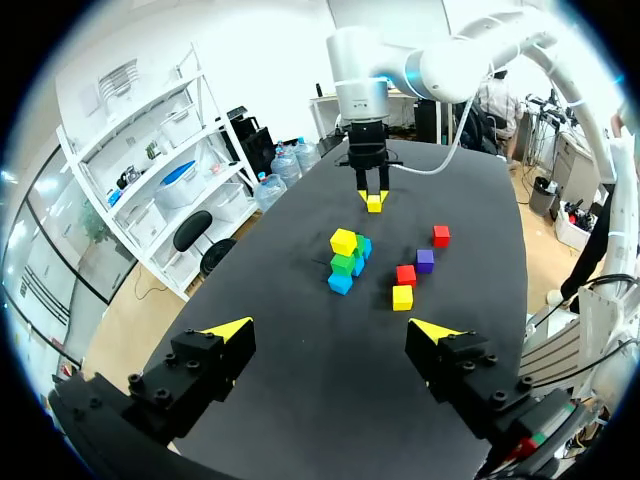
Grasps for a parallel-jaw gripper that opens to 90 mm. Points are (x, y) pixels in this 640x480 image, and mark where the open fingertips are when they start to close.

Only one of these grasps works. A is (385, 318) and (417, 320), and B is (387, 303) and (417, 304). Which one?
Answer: B

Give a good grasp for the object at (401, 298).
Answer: [[386, 301], [417, 299]]

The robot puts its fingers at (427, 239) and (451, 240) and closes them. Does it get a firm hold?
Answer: Yes

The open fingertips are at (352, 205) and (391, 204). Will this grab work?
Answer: No

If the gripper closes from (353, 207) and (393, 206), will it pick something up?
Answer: No

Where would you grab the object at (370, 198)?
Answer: [[355, 195], [392, 194]]

